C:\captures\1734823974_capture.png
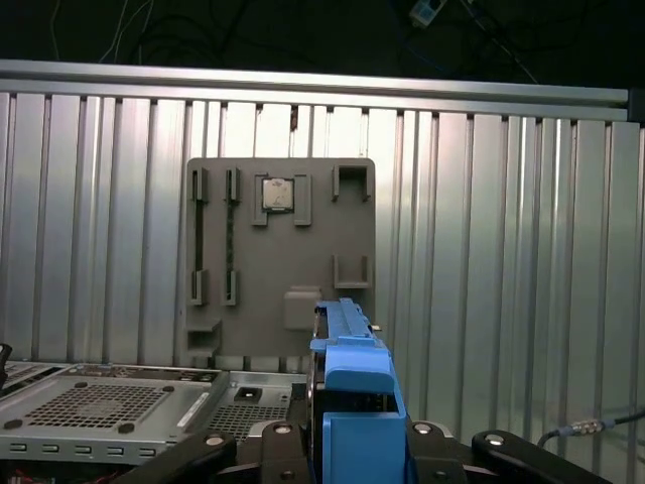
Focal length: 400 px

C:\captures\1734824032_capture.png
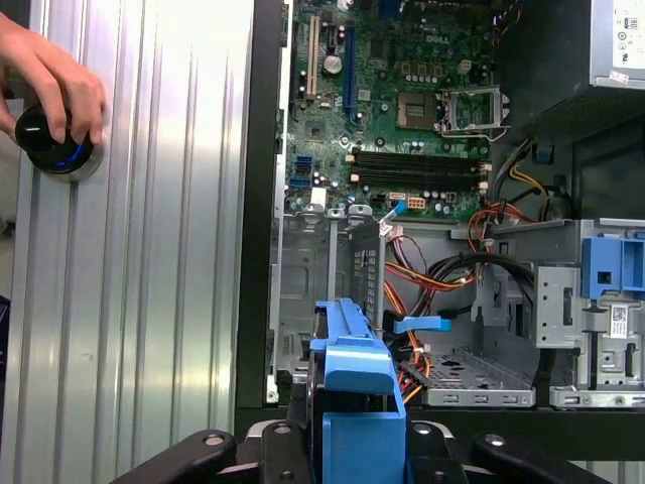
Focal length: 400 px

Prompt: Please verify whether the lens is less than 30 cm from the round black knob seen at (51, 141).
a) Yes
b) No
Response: b) No

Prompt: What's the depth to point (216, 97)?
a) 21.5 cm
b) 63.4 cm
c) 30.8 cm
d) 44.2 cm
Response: d) 44.2 cm

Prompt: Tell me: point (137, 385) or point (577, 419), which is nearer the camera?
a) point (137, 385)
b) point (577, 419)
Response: b) point (577, 419)

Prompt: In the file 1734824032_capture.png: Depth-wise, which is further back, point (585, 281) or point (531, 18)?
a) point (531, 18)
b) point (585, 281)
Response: a) point (531, 18)

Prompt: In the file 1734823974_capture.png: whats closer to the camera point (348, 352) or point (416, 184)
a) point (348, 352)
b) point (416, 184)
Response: a) point (348, 352)

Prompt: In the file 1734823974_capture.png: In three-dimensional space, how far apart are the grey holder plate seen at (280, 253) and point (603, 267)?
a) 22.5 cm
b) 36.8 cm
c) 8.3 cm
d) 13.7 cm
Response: b) 36.8 cm

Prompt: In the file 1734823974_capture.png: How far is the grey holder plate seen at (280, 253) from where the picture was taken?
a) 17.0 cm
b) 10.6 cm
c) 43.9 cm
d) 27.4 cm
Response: c) 43.9 cm

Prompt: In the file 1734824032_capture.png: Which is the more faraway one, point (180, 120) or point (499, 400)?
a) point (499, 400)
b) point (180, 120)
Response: b) point (180, 120)

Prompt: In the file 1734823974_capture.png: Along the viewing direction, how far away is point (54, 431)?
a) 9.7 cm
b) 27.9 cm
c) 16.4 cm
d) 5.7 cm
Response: b) 27.9 cm

